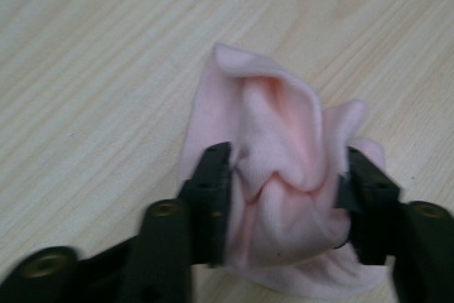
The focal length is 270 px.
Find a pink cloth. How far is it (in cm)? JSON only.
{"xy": [256, 110], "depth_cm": 9.3}
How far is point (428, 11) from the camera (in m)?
0.14
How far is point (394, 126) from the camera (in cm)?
13.1
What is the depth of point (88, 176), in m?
0.12
